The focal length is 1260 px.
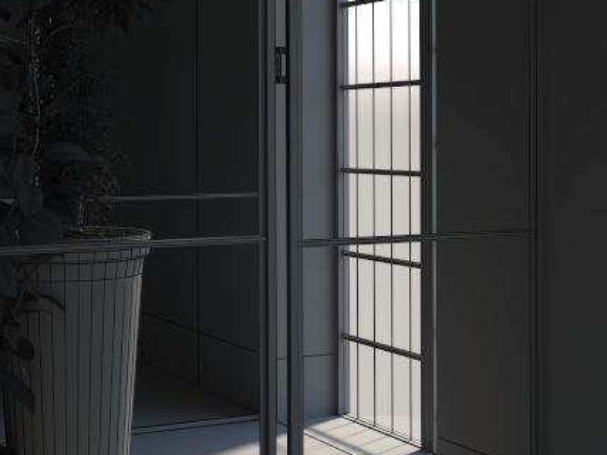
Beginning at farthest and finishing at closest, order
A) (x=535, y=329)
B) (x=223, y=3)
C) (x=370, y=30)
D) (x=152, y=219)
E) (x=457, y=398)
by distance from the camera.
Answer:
(x=152, y=219)
(x=223, y=3)
(x=370, y=30)
(x=457, y=398)
(x=535, y=329)

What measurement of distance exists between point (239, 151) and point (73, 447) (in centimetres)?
271

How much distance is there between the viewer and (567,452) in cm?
411

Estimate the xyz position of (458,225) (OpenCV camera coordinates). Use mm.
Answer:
(559, -10, 4583)

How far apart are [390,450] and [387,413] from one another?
35cm

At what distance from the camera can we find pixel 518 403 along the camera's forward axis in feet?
14.2

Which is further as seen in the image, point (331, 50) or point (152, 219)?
point (152, 219)

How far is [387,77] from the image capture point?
6.03 metres

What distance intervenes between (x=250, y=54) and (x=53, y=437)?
283 cm

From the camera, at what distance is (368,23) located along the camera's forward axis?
6164 millimetres

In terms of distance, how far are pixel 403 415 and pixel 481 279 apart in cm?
172

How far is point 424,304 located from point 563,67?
6.46ft

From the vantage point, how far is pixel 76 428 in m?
4.24

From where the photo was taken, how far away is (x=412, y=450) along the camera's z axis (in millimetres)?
5834

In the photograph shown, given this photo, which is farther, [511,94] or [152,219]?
[152,219]

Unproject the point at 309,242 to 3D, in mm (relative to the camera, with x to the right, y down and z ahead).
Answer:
(16, 43, 3760)

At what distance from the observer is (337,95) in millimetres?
6404

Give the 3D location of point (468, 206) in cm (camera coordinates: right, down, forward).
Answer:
(59, -8, 452)

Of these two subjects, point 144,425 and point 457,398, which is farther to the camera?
point 144,425

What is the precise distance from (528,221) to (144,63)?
13.7ft

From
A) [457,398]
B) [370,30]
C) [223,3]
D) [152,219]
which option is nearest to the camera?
[457,398]

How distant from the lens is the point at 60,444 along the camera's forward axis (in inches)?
167

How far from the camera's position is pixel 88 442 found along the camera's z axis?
4.27 meters
